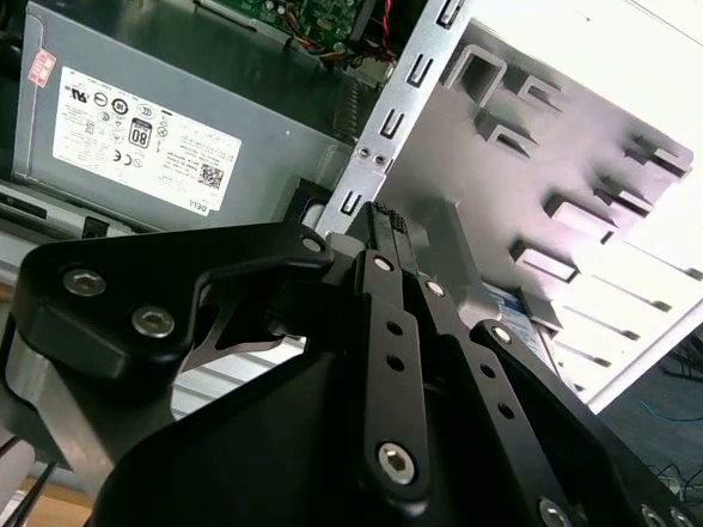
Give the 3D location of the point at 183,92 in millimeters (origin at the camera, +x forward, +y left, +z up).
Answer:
(193, 69, 71)

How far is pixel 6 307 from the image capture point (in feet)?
1.438

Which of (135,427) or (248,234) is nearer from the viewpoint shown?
(135,427)

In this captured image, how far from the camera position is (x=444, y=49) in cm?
16.8

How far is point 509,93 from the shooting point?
13.14 inches

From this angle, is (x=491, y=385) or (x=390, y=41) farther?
(x=390, y=41)

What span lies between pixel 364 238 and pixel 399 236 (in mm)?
11

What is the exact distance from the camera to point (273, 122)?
0.652ft

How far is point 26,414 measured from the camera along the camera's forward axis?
0.080 metres

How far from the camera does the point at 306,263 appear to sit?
0.359 feet

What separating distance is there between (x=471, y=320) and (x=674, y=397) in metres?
1.737

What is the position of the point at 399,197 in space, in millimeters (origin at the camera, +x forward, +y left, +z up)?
(380, -39, 53)

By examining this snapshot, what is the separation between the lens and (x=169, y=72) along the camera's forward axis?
18.9 cm

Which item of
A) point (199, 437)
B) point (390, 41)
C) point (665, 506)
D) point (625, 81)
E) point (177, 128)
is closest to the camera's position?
point (199, 437)

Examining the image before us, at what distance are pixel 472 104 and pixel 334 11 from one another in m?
0.116

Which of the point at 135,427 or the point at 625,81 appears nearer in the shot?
the point at 135,427

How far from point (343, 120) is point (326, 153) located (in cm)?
3.4

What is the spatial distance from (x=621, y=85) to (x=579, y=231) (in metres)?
0.113

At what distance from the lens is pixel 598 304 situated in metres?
0.439

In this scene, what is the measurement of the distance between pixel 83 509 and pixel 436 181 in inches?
34.02

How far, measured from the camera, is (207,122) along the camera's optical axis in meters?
0.199

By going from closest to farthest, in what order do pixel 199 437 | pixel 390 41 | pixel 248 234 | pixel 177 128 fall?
pixel 199 437 < pixel 248 234 < pixel 390 41 < pixel 177 128

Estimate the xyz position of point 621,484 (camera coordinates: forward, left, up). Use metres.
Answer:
(0.083, -0.047, -0.039)
